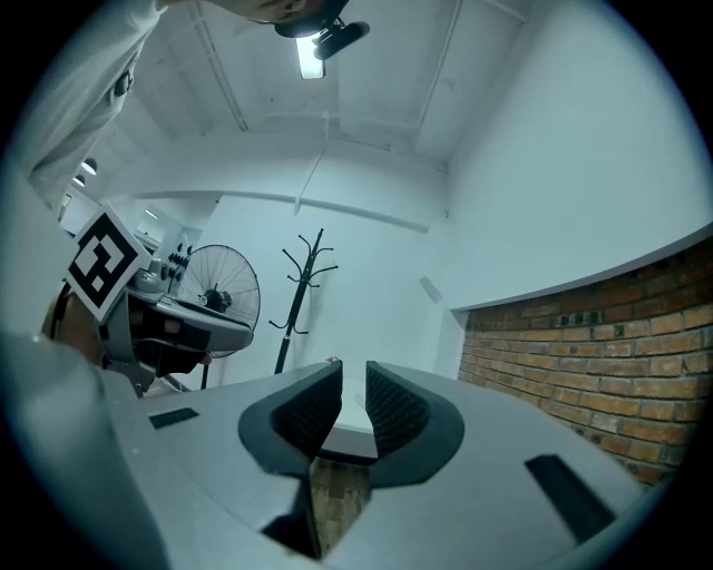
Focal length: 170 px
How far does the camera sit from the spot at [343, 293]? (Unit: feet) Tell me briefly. The spot at [343, 293] is at a depth of 4.4 ft.
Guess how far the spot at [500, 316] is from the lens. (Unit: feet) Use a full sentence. From where the picture was taken, the spot at [500, 316] is about 2.6 ft away.
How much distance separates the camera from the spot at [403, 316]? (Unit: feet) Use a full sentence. The camera is separated from the spot at [403, 316] by 4.3 ft.
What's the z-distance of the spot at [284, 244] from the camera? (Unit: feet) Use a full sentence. The spot at [284, 244] has a depth from the camera of 4.6 ft.
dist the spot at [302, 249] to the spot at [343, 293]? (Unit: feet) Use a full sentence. A straight line from the spot at [302, 249] to the spot at [343, 293] would be 1.7 ft long.
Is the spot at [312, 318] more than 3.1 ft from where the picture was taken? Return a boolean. True
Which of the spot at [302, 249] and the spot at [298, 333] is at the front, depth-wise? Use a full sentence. Between the spot at [302, 249] and the spot at [298, 333], the one more in the foreground is the spot at [298, 333].
